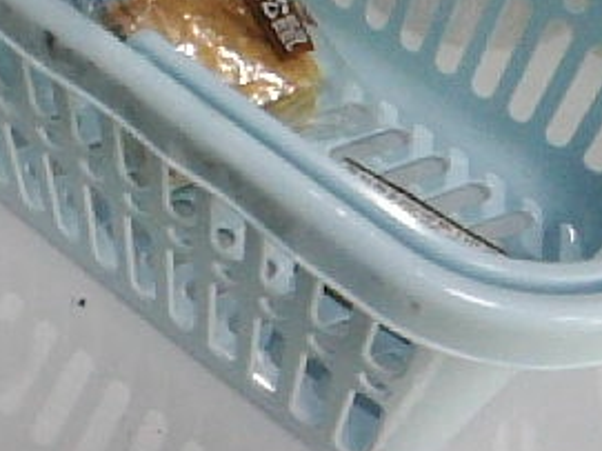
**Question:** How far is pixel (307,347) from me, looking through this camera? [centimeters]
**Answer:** Roughly 33.7cm from the viewpoint.

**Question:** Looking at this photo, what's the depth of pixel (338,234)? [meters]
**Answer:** Roughly 0.241m from the viewpoint.

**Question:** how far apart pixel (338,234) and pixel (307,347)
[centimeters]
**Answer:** Roughly 10.3cm in a straight line.

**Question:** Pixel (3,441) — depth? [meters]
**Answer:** I'd say 0.394m.

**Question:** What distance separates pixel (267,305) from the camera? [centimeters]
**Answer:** Somewhere near 33.7cm.

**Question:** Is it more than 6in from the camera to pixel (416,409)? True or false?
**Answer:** True.

